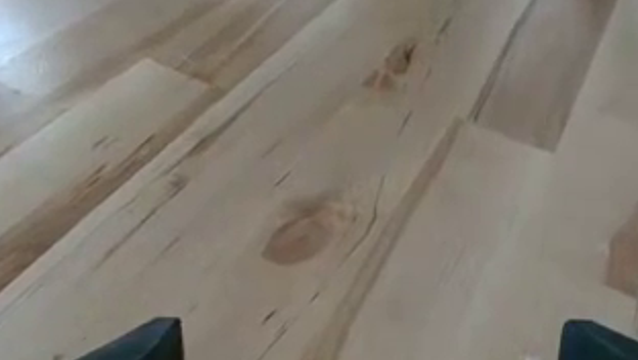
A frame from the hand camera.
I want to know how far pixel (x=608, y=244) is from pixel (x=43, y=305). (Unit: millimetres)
196

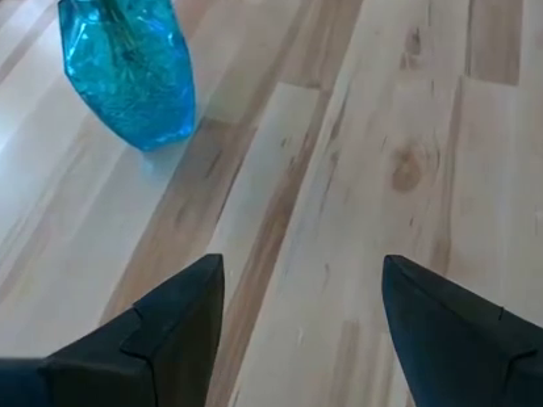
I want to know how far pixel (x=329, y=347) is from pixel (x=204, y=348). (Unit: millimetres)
166

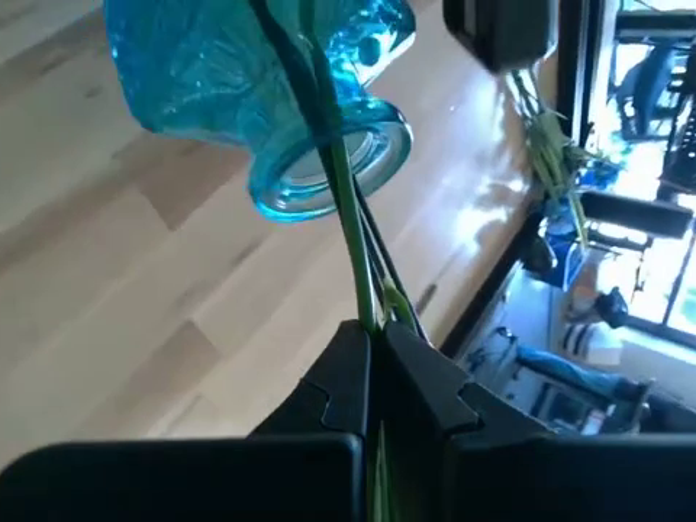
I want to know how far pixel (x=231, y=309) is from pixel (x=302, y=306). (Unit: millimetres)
59

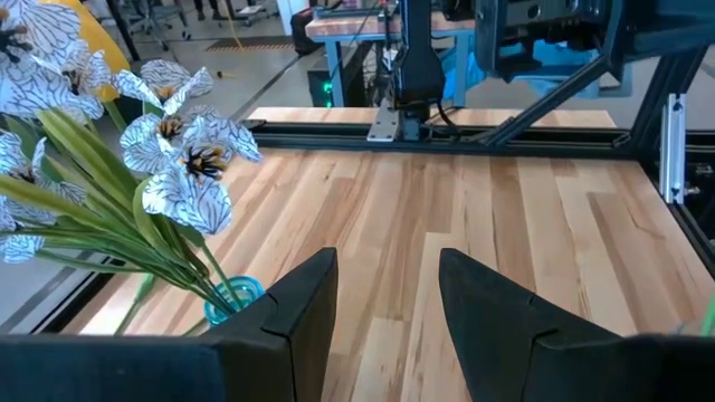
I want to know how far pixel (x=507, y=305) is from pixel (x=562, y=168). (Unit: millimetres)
599

